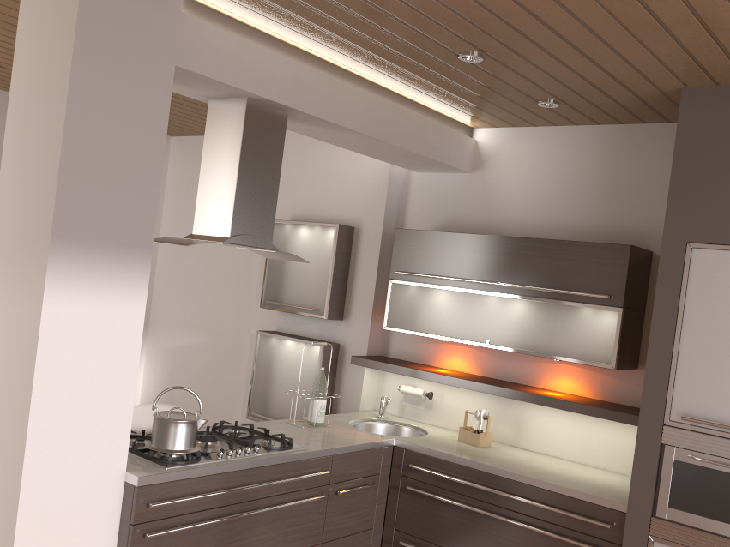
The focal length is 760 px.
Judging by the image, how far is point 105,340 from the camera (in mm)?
2724

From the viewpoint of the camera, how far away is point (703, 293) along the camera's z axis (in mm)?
3089

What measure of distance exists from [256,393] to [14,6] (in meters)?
2.73

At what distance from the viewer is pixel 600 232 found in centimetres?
400

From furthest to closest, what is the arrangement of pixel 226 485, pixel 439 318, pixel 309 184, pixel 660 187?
1. pixel 309 184
2. pixel 439 318
3. pixel 660 187
4. pixel 226 485

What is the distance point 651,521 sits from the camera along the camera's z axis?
313cm

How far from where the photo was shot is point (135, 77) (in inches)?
107

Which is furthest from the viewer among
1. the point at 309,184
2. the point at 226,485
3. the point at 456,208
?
the point at 309,184

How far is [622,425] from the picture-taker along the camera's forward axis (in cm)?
384

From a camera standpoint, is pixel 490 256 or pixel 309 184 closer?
pixel 490 256

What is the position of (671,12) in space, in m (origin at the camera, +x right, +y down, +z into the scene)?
(0.98, -0.84, 2.43)

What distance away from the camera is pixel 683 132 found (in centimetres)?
319

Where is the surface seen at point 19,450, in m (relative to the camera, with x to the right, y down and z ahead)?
(-1.16, 0.59, 2.55)

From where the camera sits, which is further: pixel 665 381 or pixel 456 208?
pixel 456 208

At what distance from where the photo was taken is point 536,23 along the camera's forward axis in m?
2.69

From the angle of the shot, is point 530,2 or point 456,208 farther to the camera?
point 456,208

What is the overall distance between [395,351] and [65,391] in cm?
246

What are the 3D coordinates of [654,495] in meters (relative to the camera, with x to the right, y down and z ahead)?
(1.21, 0.93, 3.14)

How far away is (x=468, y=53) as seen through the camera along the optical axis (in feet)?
10.2

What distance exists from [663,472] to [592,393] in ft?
2.80

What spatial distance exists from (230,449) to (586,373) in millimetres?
1910

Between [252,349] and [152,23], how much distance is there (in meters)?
2.96

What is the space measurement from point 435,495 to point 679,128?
208 centimetres
